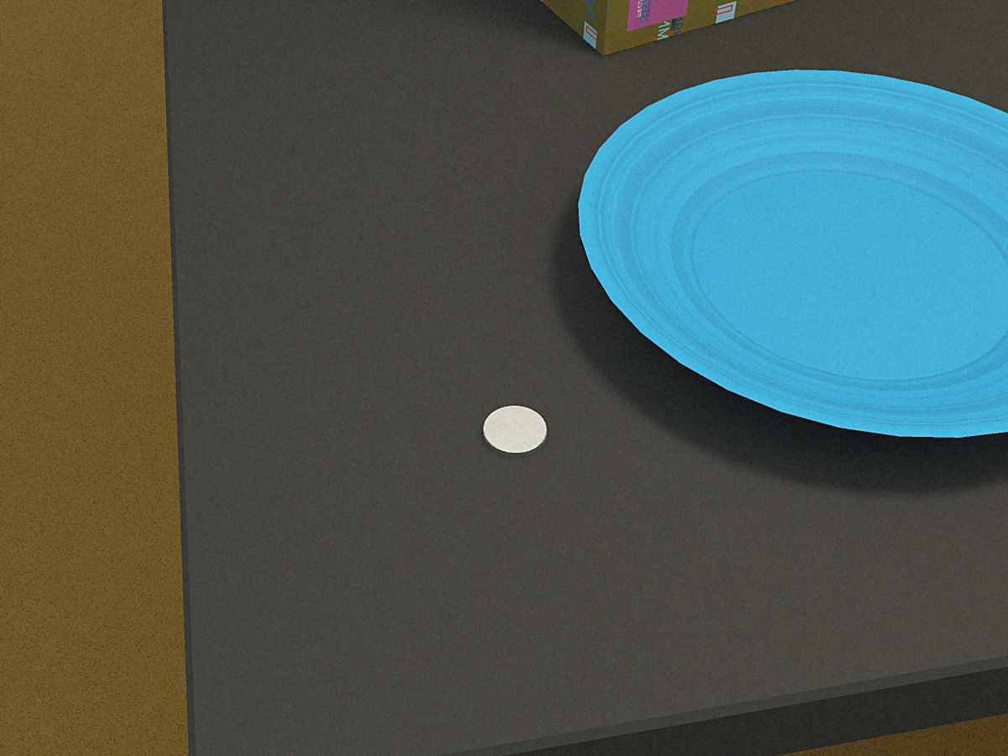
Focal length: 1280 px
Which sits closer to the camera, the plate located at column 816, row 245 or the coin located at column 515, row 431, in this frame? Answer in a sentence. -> Checking the plate located at column 816, row 245 against the coin located at column 515, row 431, the one with less depth is the coin.
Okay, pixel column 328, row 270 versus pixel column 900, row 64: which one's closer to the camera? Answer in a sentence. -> Comparing pixel column 328, row 270 and pixel column 900, row 64, the smaller distance from the camera belongs to pixel column 328, row 270.
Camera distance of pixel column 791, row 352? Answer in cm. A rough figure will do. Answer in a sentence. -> The depth of pixel column 791, row 352 is 40 centimeters.
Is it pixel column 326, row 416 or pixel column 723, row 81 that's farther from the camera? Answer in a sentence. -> Of the two, pixel column 326, row 416 and pixel column 723, row 81, the farther is pixel column 723, row 81.
